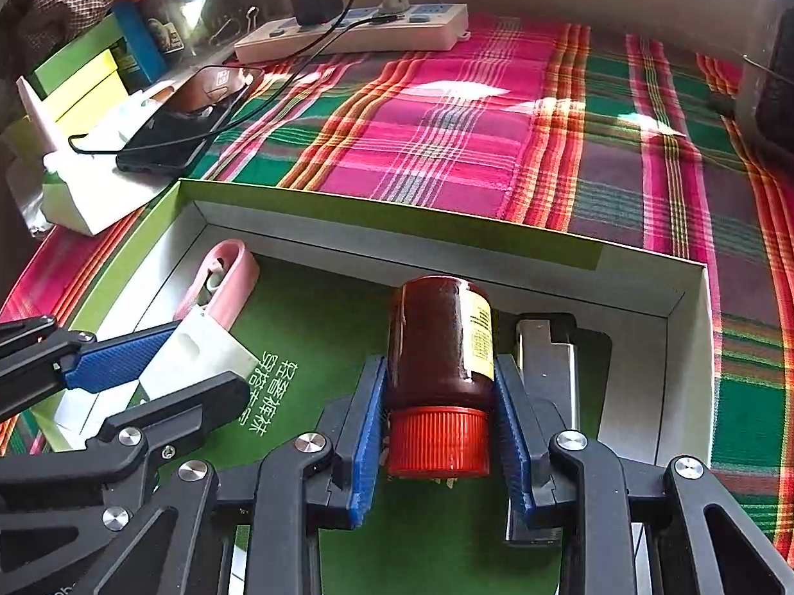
Operator: Tell me if the brown bottle @ [439, 397] is wider than 1.5 cm. Reply YES or NO.
Robot: YES
Operator: How far from the camera would you say the orange cap @ [436, 441] is? Tell me briefly.
Robot: 9.3 cm, roughly.
